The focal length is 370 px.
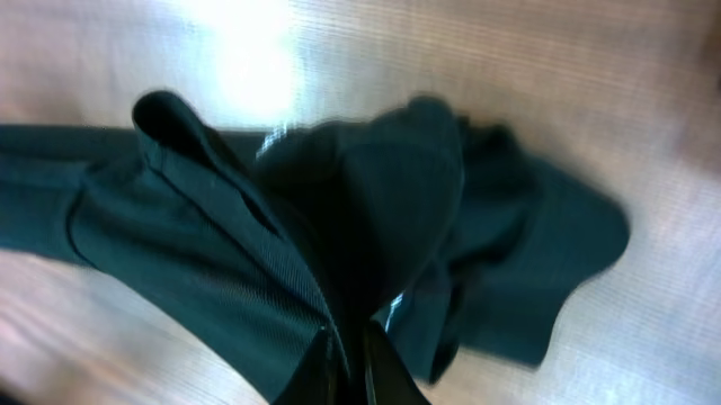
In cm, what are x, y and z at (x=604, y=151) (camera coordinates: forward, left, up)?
(20.7, -14.2, 2.9)

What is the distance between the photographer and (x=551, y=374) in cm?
24.1

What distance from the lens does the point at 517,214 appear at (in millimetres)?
209

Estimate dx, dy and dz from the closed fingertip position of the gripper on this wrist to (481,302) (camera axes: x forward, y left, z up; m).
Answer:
(0.135, -0.079, -0.029)

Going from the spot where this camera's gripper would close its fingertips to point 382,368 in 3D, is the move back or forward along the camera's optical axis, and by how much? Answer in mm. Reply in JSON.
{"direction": "back", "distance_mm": 30}

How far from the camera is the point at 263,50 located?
0.854 ft

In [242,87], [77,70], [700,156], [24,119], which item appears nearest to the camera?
[700,156]

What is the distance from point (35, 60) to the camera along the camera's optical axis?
0.330m

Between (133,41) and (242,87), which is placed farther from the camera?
(133,41)

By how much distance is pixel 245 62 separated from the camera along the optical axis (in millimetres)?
266

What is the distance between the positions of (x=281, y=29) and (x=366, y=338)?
9.30 inches

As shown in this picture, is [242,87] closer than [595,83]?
No

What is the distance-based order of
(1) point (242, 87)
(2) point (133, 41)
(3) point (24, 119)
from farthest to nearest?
(3) point (24, 119), (2) point (133, 41), (1) point (242, 87)

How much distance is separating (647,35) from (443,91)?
4.25 inches

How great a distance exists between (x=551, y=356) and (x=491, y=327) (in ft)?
0.147

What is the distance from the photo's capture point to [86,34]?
1.007 feet

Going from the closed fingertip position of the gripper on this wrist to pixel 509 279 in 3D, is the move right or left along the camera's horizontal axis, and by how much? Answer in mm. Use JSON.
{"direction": "right", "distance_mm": 93}

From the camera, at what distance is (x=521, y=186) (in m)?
0.209

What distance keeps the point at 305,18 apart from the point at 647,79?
0.677 feet

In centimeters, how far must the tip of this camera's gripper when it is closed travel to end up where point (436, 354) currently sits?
17.0

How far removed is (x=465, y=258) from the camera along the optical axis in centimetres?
22.2

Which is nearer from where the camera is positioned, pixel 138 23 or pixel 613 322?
pixel 613 322

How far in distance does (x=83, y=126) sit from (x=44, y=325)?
0.245 m

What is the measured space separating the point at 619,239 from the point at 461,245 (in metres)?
0.089

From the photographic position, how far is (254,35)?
0.260 meters

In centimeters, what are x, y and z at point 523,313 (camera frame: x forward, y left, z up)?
(23.1, -10.6, -7.1)

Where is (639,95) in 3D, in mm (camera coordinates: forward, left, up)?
(197, -154, 58)
